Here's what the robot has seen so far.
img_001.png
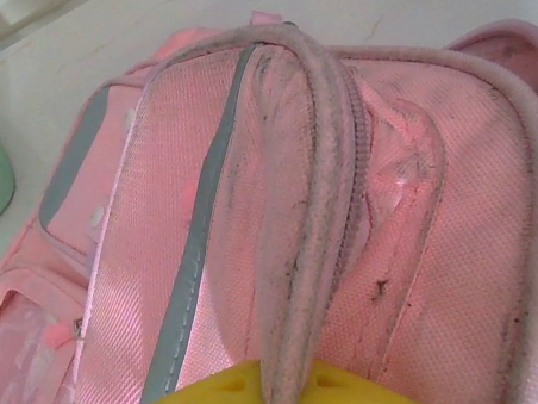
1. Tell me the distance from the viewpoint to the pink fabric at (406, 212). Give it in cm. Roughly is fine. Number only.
10
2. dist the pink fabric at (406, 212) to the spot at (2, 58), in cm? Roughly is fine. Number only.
52
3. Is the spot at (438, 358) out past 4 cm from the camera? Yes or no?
Yes
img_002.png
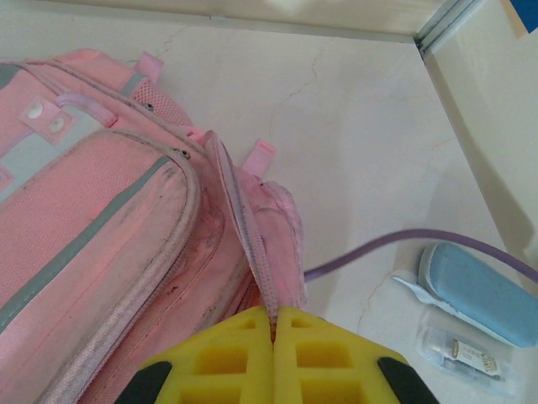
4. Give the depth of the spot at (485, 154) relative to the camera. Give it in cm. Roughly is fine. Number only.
58
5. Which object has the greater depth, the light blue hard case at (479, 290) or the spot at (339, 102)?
spot at (339, 102)
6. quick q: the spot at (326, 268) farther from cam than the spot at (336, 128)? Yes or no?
No
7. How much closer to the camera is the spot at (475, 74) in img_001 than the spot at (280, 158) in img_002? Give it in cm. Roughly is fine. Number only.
33
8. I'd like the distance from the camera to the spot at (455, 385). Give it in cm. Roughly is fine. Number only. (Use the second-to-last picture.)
8
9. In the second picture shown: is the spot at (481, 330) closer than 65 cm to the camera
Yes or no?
Yes
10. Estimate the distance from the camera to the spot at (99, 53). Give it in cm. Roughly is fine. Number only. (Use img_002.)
36
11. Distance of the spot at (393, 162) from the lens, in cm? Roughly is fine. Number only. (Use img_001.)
10
